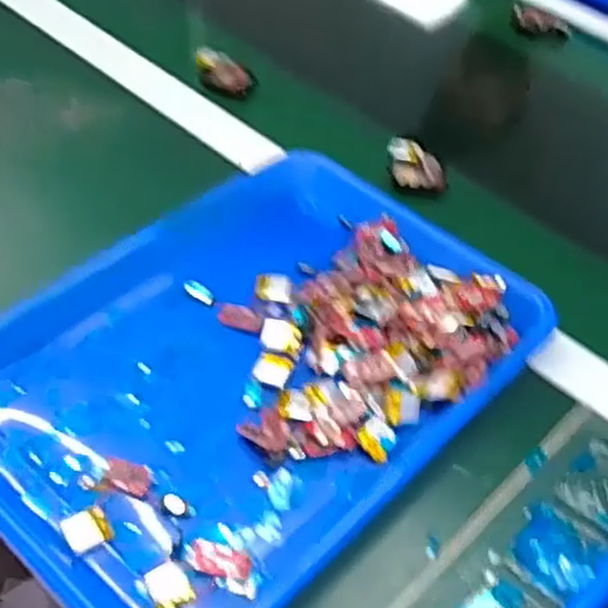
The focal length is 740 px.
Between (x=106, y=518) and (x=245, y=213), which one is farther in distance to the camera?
(x=245, y=213)

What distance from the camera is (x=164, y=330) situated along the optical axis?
0.486 meters

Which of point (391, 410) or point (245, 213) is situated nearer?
point (391, 410)

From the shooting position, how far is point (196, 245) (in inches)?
20.70

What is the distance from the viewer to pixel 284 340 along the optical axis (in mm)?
463

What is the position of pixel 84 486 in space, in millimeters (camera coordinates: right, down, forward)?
(-114, 98, 398)

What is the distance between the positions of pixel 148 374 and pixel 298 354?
0.300 feet

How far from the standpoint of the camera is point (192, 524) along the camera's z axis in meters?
0.386

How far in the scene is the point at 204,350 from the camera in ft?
1.549

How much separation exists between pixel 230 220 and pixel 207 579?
25.9cm

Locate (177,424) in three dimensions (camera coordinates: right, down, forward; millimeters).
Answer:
(-71, 71, 430)

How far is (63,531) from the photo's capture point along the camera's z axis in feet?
1.237

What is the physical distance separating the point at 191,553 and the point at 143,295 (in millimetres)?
188

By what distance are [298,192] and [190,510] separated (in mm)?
255

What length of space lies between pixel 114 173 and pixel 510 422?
1.378ft

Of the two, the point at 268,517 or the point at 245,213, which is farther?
the point at 245,213

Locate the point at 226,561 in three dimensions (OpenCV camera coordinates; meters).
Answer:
(-0.039, 0.131, 0.370)

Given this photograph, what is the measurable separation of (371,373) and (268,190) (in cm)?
17.8

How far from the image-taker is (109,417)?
434 millimetres

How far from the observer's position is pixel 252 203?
0.545 metres

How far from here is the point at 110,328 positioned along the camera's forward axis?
48.5cm
